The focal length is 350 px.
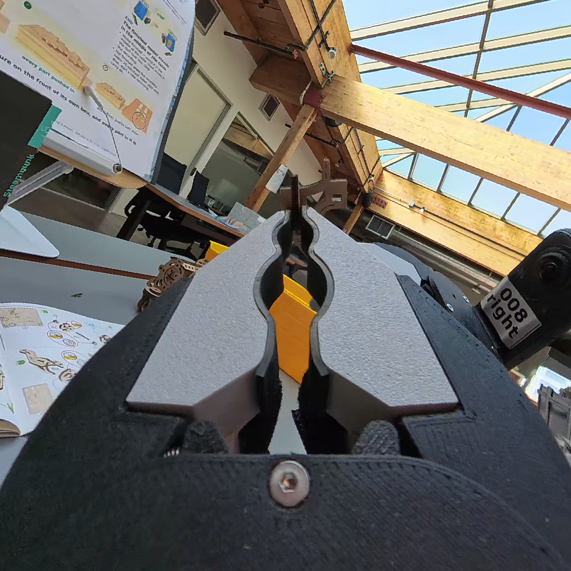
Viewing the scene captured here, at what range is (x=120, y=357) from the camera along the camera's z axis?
3.07 inches

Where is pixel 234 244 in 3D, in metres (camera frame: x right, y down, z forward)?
(-0.016, -0.014, 0.109)

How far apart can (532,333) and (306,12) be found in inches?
189.46

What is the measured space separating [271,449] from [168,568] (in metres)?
0.31

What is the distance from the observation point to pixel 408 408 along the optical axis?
0.218 ft

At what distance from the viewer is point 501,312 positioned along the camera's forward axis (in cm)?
23.3

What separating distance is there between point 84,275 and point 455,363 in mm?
480

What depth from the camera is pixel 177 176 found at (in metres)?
3.23

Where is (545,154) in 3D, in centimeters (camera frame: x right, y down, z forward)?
(308.5, -156.9, 381.2)

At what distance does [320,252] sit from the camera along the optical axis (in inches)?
4.11

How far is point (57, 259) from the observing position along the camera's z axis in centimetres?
45.3

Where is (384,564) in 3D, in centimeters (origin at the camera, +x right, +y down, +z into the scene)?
(1.2, 3.4, 4.7)

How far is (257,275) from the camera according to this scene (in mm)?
97

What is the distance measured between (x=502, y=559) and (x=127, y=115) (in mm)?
515

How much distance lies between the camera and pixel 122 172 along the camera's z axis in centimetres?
44.4

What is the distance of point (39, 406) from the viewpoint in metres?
0.23

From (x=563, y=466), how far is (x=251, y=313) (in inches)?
2.52
